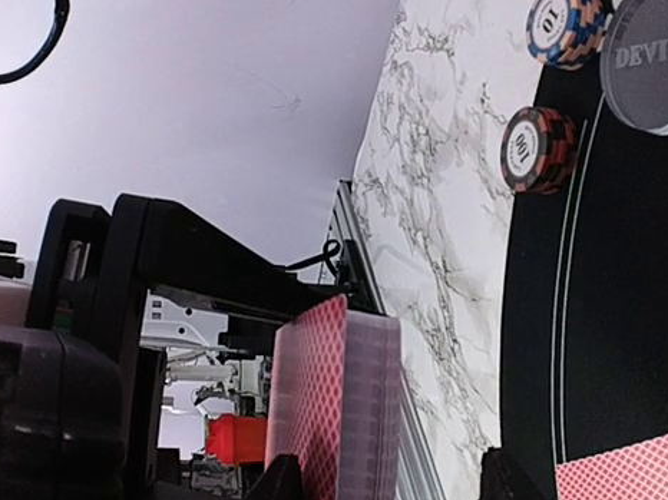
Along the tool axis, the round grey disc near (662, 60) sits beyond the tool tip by 3.9 inches.
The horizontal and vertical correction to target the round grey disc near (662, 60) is 3.8 inches right and 2.9 inches up.
